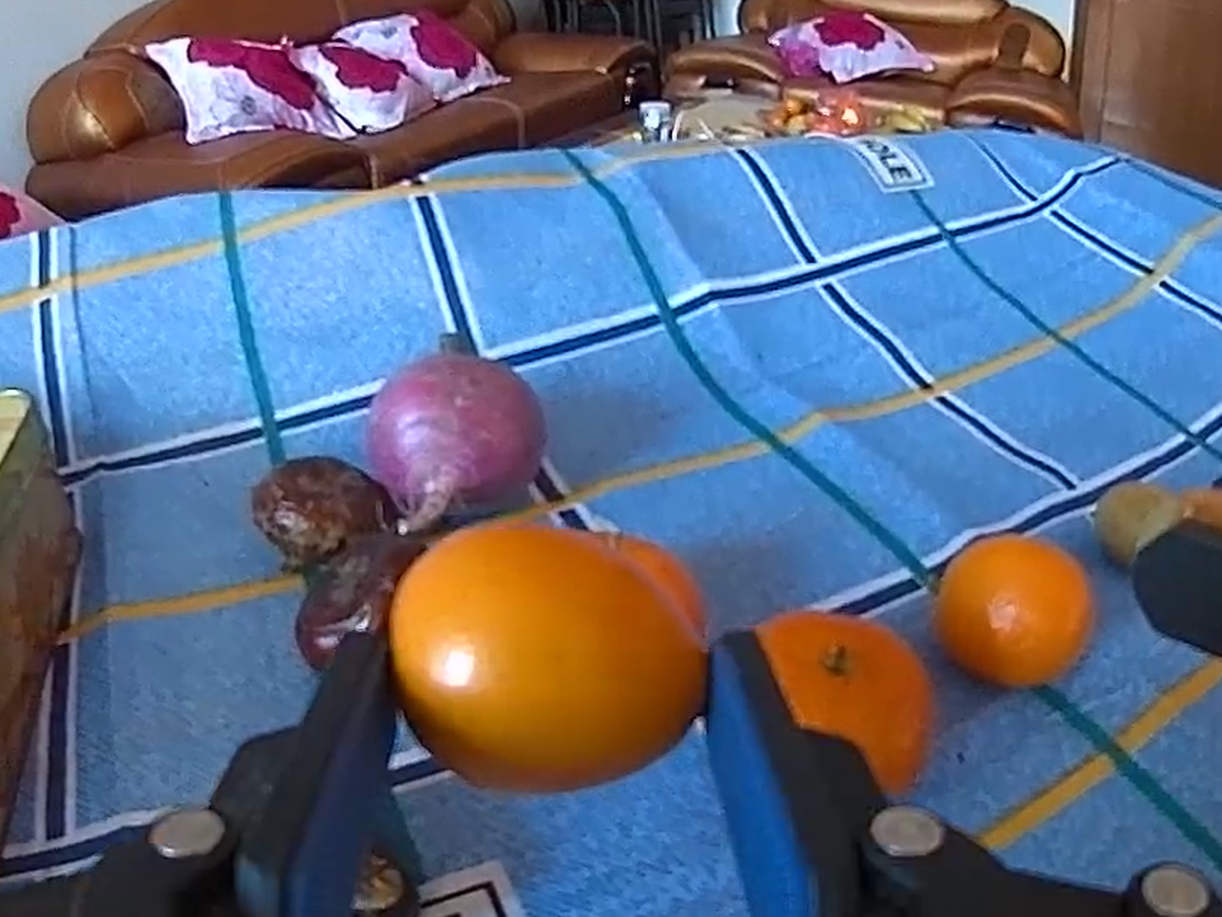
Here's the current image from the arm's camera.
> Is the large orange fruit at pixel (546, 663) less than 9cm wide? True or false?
true
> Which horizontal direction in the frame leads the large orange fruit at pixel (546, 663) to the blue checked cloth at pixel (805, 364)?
right
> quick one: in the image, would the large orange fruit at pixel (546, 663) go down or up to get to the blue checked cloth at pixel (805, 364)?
up
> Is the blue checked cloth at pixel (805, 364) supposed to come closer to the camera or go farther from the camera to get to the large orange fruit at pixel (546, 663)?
closer
